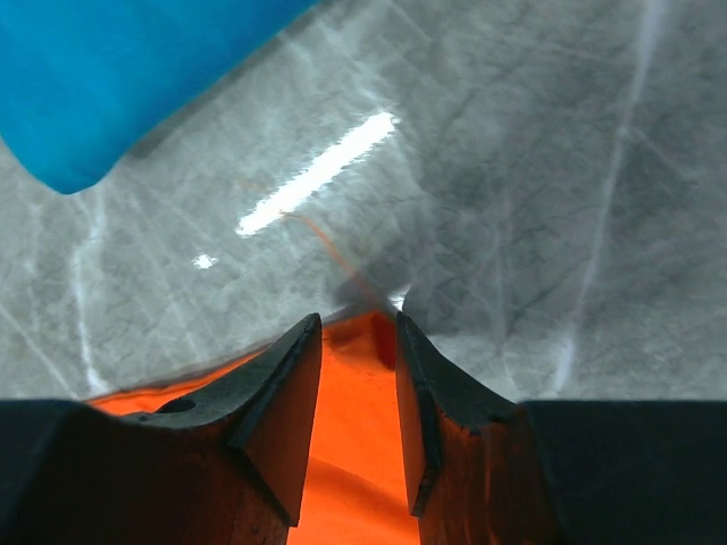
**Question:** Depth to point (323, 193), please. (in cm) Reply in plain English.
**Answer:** Point (323, 193) has a depth from the camera of 13.8 cm.

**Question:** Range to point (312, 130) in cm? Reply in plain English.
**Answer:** Judging by eye, point (312, 130) is 13.0 cm from the camera.

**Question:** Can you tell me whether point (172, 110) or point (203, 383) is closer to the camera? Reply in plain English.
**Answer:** Of point (172, 110) and point (203, 383), the lower depth value goes to point (172, 110).

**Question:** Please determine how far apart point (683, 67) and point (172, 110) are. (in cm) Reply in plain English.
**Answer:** The distance from point (683, 67) to point (172, 110) is 12.4 cm.

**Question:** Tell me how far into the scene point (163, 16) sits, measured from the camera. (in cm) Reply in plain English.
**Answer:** The camera is separated from point (163, 16) by 10.4 cm.

